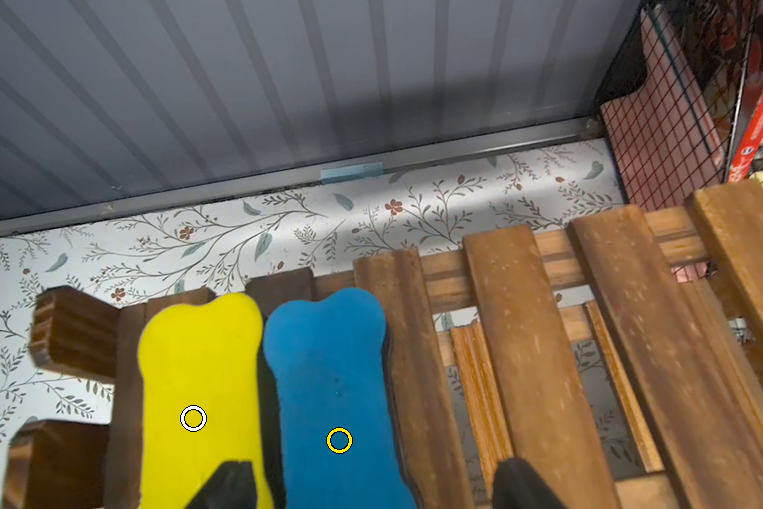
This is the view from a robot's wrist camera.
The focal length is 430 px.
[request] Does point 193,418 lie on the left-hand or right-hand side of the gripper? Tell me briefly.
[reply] Hmm, left.
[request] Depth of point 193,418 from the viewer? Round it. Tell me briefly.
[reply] Looks like 12 centimeters.
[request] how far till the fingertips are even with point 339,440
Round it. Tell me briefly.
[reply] Close to 2 centimeters.
